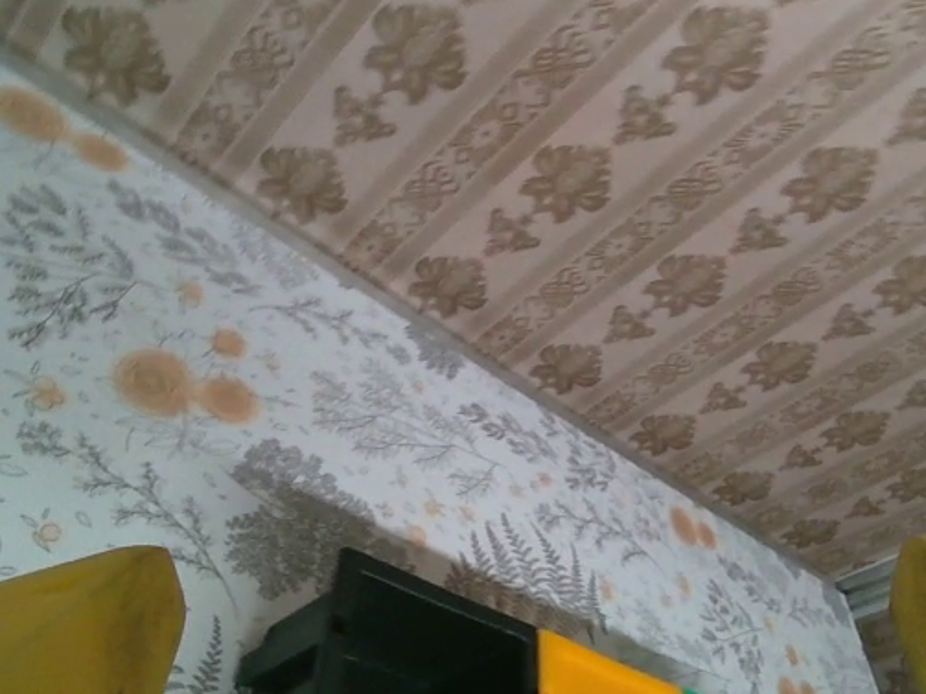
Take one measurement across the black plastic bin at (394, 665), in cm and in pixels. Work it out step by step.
Real size ≈ 13.3 cm
Edge pixels: (254, 650), (536, 650)
Size in the image = 536 - 254 = 282 px
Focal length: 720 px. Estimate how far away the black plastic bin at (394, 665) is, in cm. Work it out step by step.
Distance from the camera = focal length * real size / size in the image = 720 * 13.3 / 282 = 34.0 cm
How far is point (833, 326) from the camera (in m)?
0.63
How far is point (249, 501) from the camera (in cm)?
38.0
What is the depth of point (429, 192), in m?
0.53
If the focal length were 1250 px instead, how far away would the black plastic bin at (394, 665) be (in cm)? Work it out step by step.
Distance from the camera = focal length * real size / size in the image = 1250 * 13.3 / 282 = 59.0 cm
